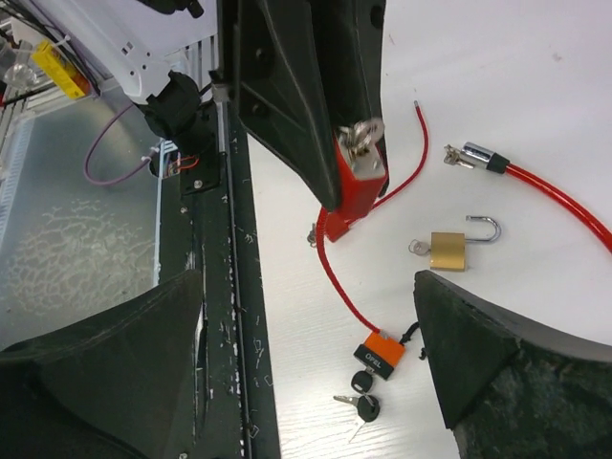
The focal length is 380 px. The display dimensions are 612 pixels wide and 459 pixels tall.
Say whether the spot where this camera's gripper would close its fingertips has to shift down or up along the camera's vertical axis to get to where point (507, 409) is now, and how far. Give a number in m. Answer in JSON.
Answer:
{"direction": "down", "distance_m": 0.019}

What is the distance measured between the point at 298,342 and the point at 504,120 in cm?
42.2

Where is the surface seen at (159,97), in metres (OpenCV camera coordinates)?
(-0.213, -0.194, 0.527)

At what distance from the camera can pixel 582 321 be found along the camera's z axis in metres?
0.399

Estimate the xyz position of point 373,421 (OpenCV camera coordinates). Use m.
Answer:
(0.070, 0.206, 0.409)

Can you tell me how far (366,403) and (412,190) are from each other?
281 mm

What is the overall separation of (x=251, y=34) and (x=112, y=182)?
0.609 metres

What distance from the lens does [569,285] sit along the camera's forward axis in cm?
41.8

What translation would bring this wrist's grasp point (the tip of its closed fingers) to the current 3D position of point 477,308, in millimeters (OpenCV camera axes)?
(46, 2, -48)

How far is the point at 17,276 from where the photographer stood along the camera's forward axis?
0.651 m

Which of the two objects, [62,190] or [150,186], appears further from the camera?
[62,190]

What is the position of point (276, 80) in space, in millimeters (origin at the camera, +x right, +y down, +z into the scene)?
(-16, -75, 184)

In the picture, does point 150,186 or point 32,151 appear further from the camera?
point 32,151

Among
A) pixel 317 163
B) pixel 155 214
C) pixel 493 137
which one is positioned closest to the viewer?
pixel 317 163

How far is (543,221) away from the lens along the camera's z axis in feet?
1.494

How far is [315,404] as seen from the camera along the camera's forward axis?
1.429 feet

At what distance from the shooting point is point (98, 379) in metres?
0.078

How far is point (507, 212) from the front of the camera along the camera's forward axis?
0.472 metres

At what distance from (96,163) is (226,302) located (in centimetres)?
43.3

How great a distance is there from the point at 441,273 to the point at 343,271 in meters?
0.123

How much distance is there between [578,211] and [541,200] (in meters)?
0.041

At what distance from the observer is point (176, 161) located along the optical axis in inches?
26.34

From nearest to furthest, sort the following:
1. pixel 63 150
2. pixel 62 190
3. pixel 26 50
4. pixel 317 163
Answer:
pixel 317 163 < pixel 62 190 < pixel 63 150 < pixel 26 50

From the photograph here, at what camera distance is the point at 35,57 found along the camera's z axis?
755 millimetres

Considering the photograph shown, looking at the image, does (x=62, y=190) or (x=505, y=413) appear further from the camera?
(x=62, y=190)

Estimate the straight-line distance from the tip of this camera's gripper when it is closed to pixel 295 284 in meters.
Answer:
0.362

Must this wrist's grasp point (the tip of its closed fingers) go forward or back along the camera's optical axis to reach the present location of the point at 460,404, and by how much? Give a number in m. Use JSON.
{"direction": "back", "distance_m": 0.045}
